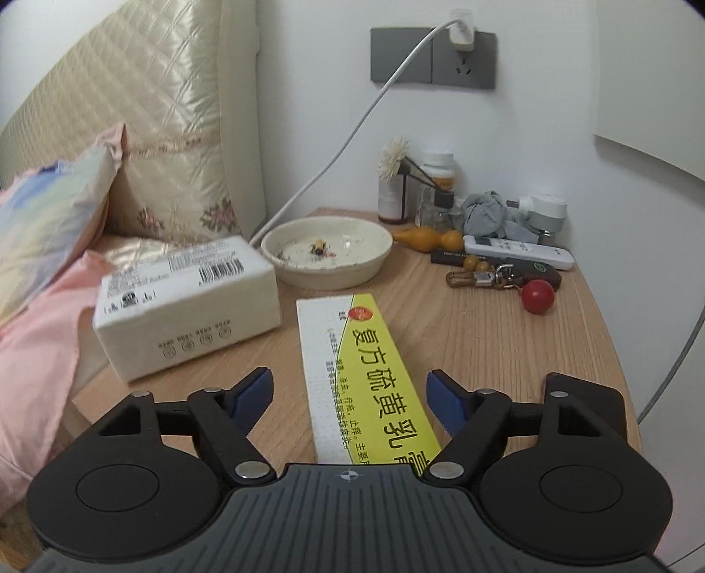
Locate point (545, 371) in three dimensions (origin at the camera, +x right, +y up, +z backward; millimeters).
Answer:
(144, -56, -207)

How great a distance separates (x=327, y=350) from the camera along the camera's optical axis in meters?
0.175

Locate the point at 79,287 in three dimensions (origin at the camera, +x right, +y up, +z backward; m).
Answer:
(-0.329, 0.010, -0.306)

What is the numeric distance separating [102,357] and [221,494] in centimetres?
34.6

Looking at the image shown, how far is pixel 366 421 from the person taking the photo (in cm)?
13.6

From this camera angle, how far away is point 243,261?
229mm

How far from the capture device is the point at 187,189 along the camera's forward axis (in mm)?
442

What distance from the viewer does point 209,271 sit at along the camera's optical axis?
21.6 centimetres

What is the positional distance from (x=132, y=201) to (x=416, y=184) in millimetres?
485

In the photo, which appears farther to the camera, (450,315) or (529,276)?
(529,276)

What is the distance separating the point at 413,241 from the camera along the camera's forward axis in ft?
1.203

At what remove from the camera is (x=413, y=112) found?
400 mm

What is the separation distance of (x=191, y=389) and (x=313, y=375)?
0.321 feet

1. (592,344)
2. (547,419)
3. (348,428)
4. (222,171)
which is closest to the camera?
(547,419)

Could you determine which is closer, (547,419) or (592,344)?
(547,419)

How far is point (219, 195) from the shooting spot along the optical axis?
45.0 centimetres

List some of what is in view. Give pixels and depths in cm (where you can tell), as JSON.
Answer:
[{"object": "charger cable", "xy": [347, 141]}, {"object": "red ball", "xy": [537, 296], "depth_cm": 26.1}, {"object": "wooden nightstand", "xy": [493, 348], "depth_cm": 23.1}, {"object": "remote", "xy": [520, 251], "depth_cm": 33.9}, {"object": "white tissue pack", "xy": [189, 304], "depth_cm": 19.9}, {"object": "cream dish", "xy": [325, 251], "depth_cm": 35.7}]

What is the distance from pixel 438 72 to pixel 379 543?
47.3 centimetres
